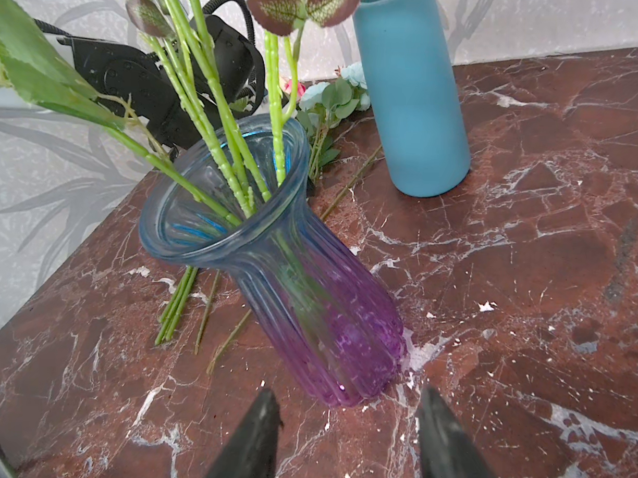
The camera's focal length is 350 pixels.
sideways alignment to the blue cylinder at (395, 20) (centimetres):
right by 4.8
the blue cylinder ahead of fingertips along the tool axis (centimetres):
26.5
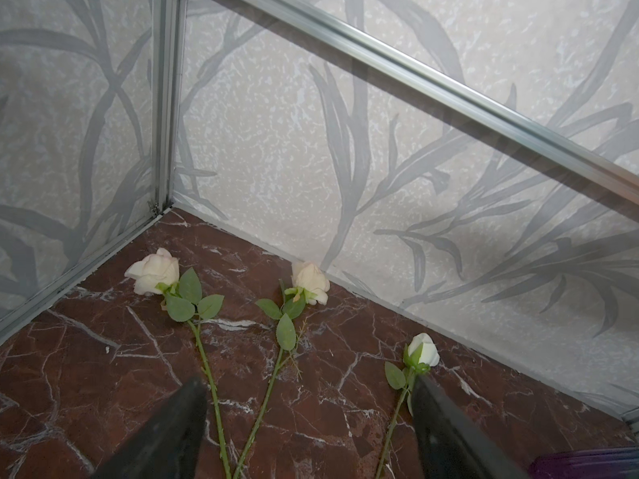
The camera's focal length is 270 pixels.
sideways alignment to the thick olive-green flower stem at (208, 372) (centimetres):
left by 13.1
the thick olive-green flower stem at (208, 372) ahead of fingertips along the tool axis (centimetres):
19.0
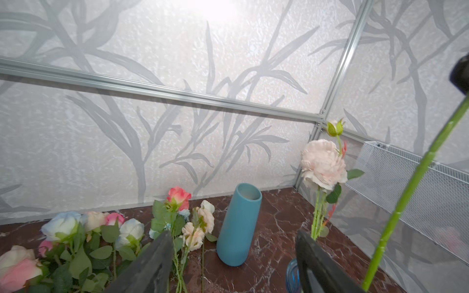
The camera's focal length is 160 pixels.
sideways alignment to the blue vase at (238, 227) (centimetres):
right by 1.6
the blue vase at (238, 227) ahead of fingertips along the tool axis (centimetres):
23.2
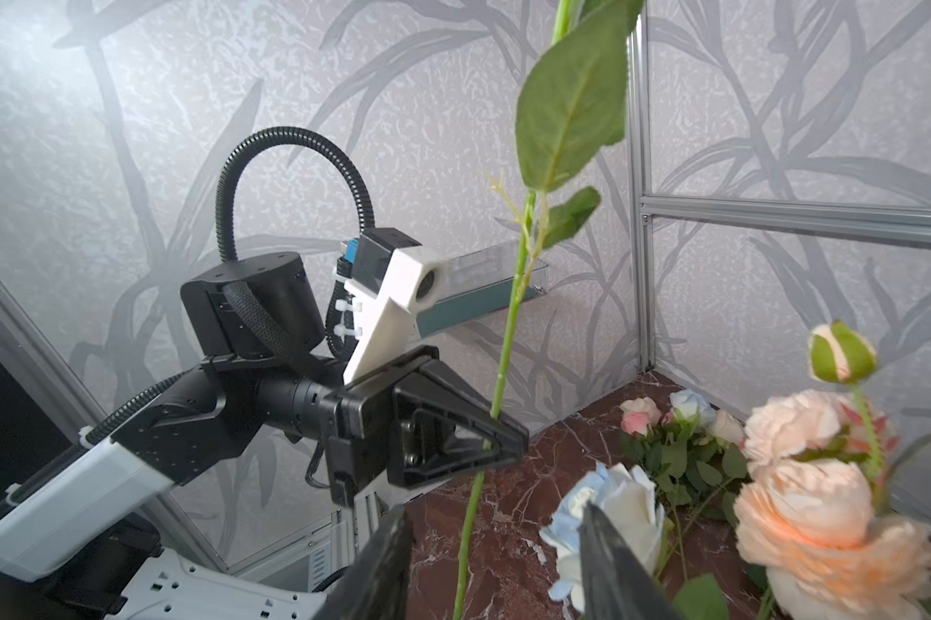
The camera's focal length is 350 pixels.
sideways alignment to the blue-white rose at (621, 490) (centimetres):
right by 7.1
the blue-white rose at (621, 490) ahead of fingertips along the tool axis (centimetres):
6.6
